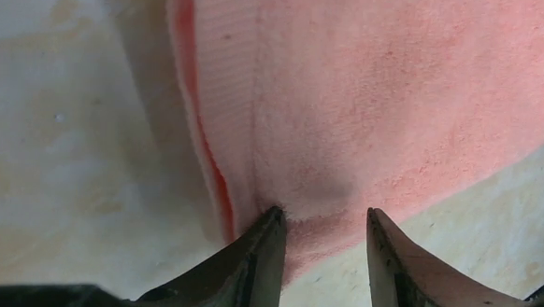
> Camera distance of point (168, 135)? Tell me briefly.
4.9 in from the camera.
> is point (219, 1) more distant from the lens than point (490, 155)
no
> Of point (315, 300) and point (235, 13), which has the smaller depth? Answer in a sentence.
Pretty sure it's point (235, 13).
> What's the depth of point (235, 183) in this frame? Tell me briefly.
Roughly 5.2 in.
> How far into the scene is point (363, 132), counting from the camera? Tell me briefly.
Somewhere near 5.9 in.
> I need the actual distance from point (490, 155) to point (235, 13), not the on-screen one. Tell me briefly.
Straight line: 6.1 in.
